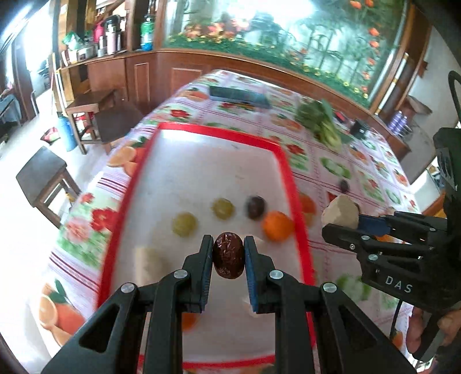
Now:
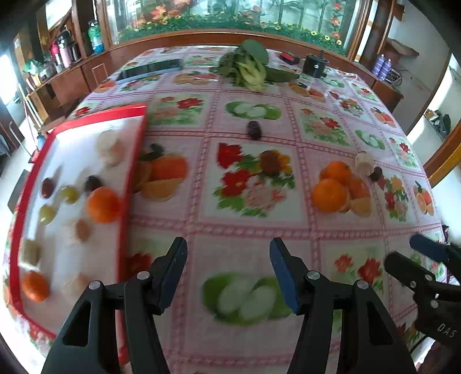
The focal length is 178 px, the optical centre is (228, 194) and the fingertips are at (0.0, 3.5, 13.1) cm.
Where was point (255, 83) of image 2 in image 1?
[335, 145]
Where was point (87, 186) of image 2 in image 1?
[249, 205]
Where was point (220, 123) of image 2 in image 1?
[323, 175]
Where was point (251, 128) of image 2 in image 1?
[345, 185]
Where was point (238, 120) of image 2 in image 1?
[331, 174]
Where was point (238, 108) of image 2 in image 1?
[329, 164]
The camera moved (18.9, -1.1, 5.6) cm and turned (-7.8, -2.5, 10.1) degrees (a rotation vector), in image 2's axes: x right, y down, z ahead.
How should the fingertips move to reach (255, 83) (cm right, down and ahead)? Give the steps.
Match in image 1: (335, 145)
Lens distortion: too large to triangulate
Depth by eye ~ 26.0 cm
Right of the camera ~ 4.6 cm
Down from the camera ~ -19.1 cm
Offset = (right, down, depth) - fingertips = (4.6, -19.1, 26.0) - (0.0, 3.5, 13.1) = (4.6, -22.6, 12.9) cm
Between the fingers? no
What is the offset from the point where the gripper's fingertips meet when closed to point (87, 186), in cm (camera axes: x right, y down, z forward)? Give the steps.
Match in image 1: (249, 205)
Lens distortion: too large to triangulate
Depth by eye ~ 14.5 cm
Right of the camera ~ -15.0 cm
Down from the camera ~ -0.8 cm
Offset = (right, down, depth) - fingertips = (-15.0, -0.8, 14.5) - (0.0, 3.5, 13.1) = (-15.0, -4.3, 1.4) cm
Between the fingers? no
